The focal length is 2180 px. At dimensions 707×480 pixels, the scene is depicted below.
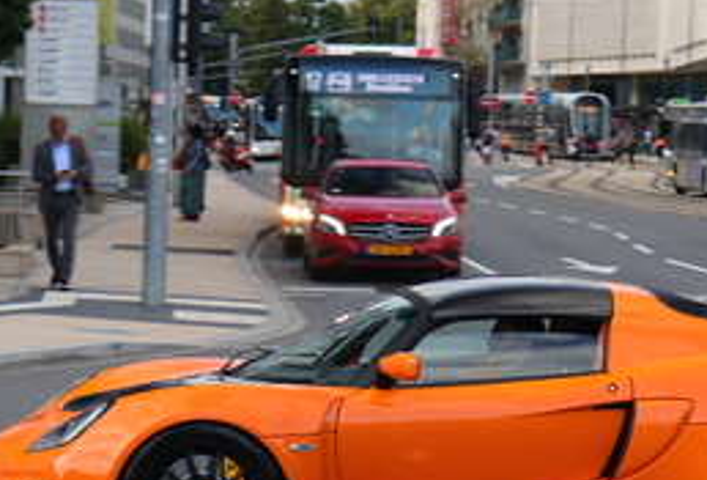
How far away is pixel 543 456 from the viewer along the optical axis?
835 cm

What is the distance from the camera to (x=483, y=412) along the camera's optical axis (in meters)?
8.31

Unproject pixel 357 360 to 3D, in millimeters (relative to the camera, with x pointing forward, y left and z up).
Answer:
(8465, -16, -468)

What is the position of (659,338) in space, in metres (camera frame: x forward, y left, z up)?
(8.59, -1.21, -0.39)

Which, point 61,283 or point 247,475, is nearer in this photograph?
point 247,475

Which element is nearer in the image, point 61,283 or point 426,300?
point 426,300

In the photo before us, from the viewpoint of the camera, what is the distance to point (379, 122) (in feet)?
103

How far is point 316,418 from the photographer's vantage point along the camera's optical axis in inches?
323

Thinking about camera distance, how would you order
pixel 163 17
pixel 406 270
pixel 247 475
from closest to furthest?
pixel 247 475, pixel 163 17, pixel 406 270

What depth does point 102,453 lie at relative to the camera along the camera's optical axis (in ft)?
26.5

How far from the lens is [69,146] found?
23.4m

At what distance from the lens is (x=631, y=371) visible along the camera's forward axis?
8481 millimetres

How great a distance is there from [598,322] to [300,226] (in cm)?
2313

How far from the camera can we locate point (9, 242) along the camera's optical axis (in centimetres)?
2834

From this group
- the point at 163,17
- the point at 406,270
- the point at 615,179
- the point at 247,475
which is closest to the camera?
the point at 247,475

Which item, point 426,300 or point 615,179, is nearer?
point 426,300

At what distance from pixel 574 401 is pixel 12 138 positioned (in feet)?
118

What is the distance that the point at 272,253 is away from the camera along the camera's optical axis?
110 feet

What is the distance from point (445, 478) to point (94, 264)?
773 inches

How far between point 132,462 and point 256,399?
528mm

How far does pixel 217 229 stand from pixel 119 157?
11437 millimetres

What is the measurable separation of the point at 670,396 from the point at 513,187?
54.5 m

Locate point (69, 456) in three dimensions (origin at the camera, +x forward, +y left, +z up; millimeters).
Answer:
(8121, 1058, -807)
